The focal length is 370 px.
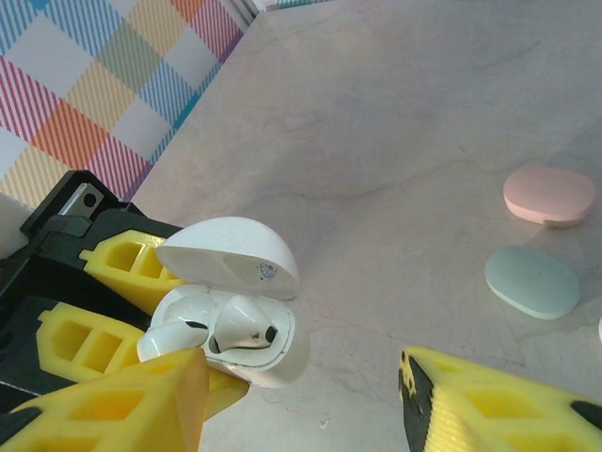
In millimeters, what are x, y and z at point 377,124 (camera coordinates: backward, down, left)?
(-434, -120, -95)

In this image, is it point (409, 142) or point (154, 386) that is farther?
point (409, 142)

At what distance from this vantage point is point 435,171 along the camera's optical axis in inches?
14.33

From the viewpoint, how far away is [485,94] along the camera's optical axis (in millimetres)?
375

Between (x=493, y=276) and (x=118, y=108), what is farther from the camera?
(x=118, y=108)

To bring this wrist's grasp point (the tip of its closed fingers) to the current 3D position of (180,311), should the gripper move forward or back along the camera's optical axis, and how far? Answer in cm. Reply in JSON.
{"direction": "forward", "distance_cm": 1.8}

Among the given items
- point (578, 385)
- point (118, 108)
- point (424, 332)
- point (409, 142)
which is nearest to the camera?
point (578, 385)

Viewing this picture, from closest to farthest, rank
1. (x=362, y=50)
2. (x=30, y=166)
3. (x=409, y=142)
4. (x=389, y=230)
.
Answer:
1. (x=389, y=230)
2. (x=409, y=142)
3. (x=362, y=50)
4. (x=30, y=166)

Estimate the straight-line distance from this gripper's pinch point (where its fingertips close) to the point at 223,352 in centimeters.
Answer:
2.2

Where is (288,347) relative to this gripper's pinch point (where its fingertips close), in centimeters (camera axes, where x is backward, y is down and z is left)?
(-0.2, -0.4, 0.4)

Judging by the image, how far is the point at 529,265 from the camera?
260 mm

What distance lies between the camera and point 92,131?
0.640m

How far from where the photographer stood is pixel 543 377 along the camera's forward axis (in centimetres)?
24.8

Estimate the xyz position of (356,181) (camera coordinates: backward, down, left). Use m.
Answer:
(-0.411, -0.051, -0.066)

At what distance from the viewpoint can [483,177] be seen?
33.5 centimetres

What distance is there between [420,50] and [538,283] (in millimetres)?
327

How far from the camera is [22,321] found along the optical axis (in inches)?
4.45

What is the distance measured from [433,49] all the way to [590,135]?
21.1cm

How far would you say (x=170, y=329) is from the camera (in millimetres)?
102

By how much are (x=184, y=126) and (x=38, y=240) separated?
591 mm

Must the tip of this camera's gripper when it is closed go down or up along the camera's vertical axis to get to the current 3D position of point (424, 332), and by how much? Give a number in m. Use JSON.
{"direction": "down", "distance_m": 0.051}

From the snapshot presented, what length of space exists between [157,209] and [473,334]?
0.493 metres

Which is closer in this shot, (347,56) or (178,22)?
(347,56)

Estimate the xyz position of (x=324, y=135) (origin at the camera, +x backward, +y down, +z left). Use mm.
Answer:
(-472, -118, -36)

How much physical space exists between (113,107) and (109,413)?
0.696m

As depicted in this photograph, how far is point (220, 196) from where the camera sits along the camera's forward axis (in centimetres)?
52.8

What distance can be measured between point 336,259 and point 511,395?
309mm
